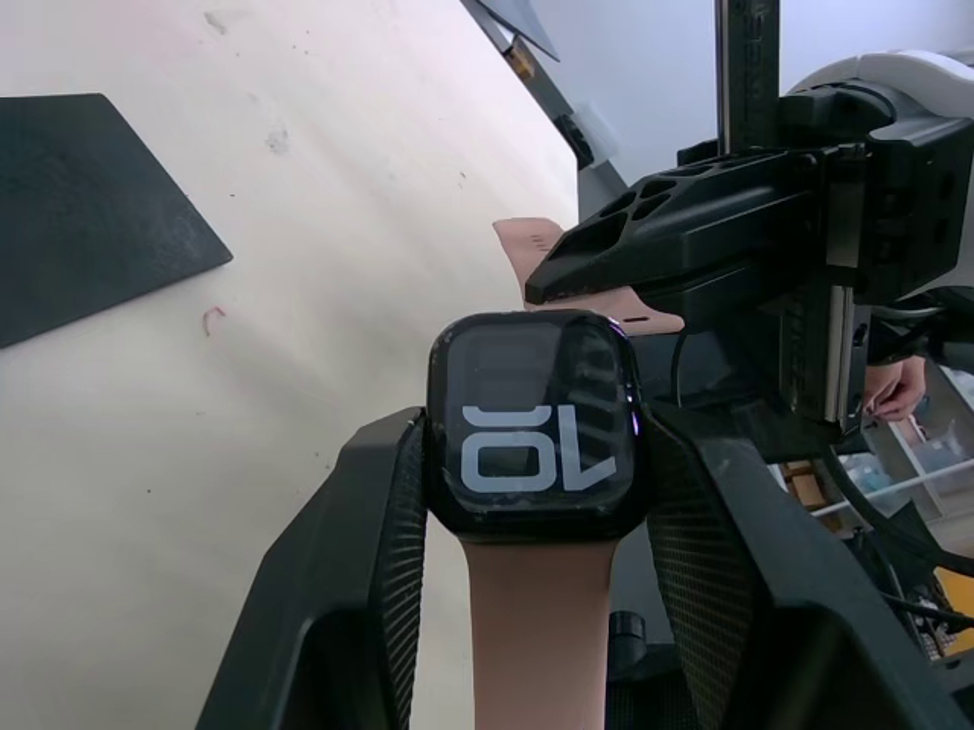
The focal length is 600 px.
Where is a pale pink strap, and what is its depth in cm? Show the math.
Location: (539, 596)
Edge pixels: (473, 637), (605, 635)
Size in the image = sqrt((605 - 473)^2 + (637 - 635)^2) = 132 px
True size ≈ 2.1 cm
Depth = focal length * true size / size in the image = 600 * 2.1 / 132 = 9.5 cm
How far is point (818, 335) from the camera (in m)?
0.139
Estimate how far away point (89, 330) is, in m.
0.143
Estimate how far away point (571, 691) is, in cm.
9.5
